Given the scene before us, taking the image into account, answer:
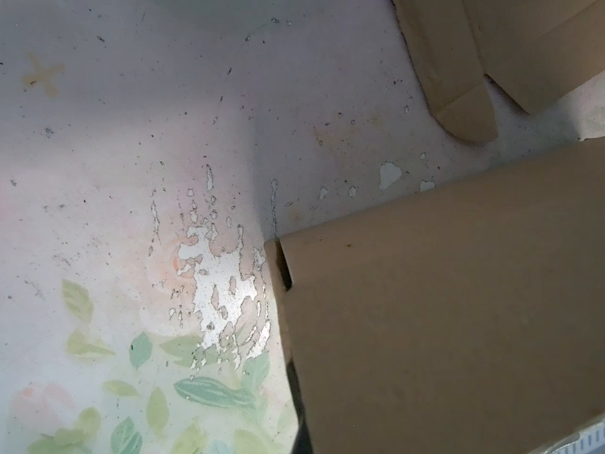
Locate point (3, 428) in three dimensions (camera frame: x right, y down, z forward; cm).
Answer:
(-22.0, 13.8, 24.2)

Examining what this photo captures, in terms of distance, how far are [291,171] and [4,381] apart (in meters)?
0.247

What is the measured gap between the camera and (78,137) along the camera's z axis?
0.212 m

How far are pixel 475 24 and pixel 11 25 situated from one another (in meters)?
0.301

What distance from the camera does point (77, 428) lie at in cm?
25.2

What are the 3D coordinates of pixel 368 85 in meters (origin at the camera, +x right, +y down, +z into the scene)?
(0.049, -0.096, 0.234)

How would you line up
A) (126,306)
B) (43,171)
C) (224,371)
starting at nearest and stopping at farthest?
1. (43,171)
2. (126,306)
3. (224,371)

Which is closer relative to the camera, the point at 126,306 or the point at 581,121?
the point at 126,306

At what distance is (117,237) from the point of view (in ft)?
0.749

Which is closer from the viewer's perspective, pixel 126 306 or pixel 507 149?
pixel 126 306

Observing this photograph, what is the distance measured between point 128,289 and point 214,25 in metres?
0.179

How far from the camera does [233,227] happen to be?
239mm

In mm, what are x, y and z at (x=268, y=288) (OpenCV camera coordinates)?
(-27, 46, 254)

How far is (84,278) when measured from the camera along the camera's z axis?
0.230 metres

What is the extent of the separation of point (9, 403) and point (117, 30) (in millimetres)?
254

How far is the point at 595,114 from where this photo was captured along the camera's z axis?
272 mm

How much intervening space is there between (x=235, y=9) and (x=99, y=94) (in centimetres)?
9.9

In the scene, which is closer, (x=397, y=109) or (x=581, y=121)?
(x=397, y=109)

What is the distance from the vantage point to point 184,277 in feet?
0.792

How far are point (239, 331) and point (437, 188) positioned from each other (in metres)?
0.192

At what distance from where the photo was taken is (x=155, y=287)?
0.239 m

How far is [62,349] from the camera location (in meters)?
0.238

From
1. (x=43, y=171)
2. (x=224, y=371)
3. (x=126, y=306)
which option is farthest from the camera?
(x=224, y=371)
